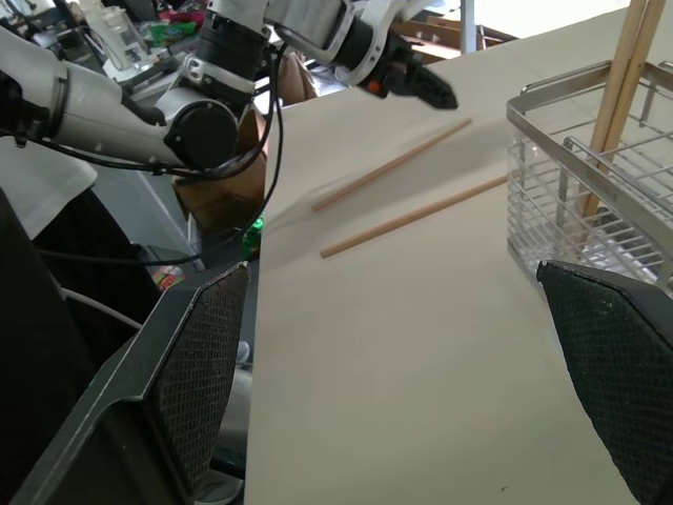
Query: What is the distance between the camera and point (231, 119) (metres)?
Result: That's 0.363 m.
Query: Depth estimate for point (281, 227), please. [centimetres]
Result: Roughly 45.8 cm from the viewpoint.
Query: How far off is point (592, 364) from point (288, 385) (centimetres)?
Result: It comes to 25.6 cm.
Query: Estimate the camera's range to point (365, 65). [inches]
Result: Roughly 15.2 in.
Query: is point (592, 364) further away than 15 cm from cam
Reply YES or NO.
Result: NO.
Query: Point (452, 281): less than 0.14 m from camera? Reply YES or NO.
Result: NO.
